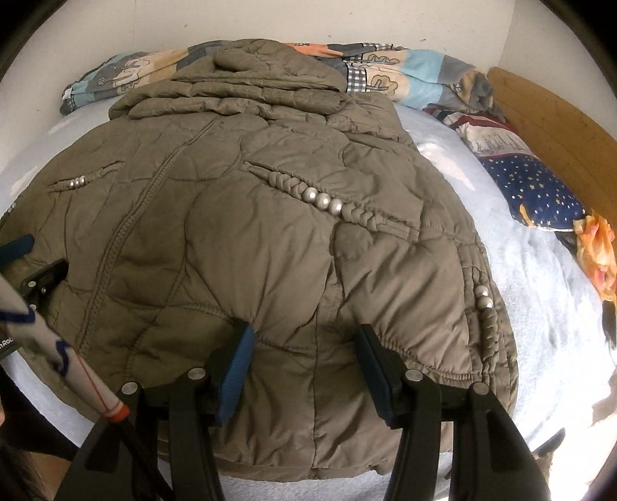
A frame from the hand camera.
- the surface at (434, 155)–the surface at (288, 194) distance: 34.1 cm
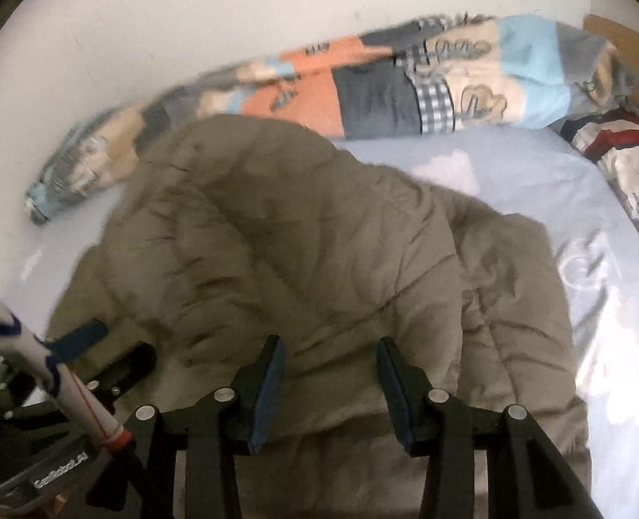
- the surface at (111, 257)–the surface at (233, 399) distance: 13.7 cm
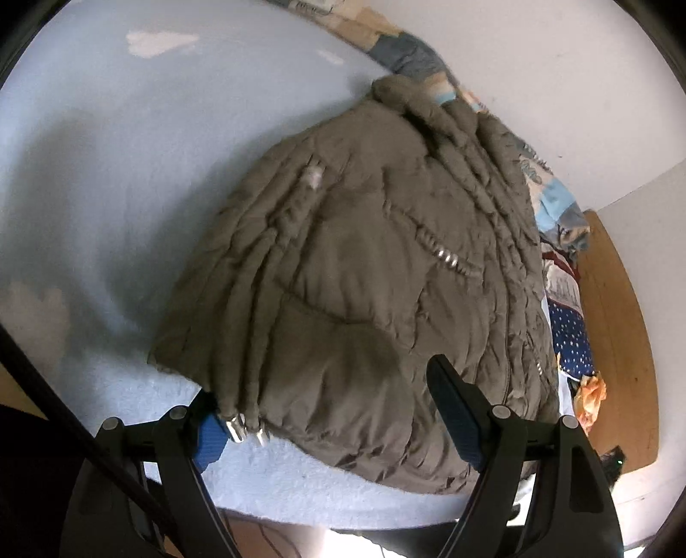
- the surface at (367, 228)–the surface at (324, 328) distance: 6.2 cm
